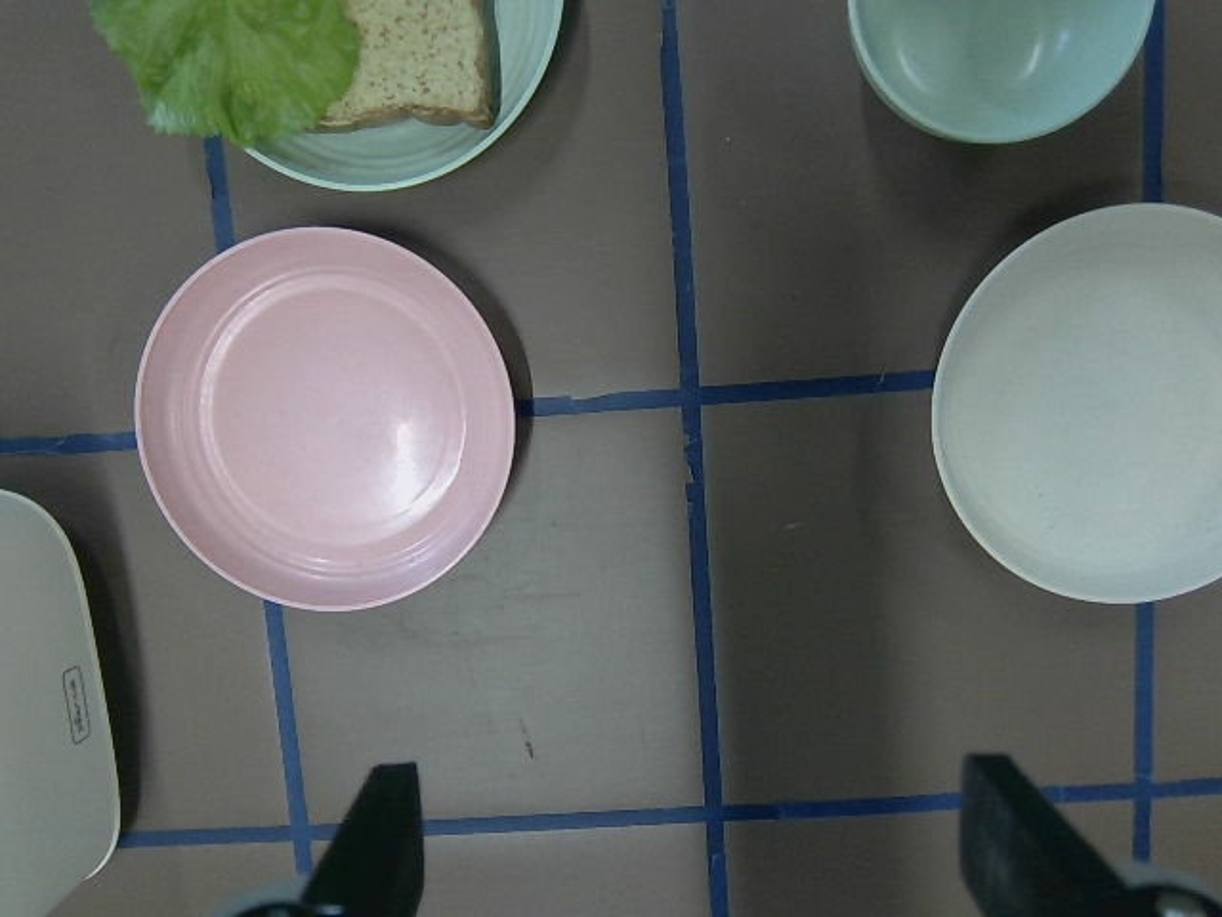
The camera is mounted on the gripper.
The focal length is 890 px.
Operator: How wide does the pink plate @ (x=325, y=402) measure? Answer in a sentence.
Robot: I'd estimate 19.8 centimetres.
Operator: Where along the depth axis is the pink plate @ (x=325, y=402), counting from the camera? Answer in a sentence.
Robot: Its depth is about 48.1 centimetres.
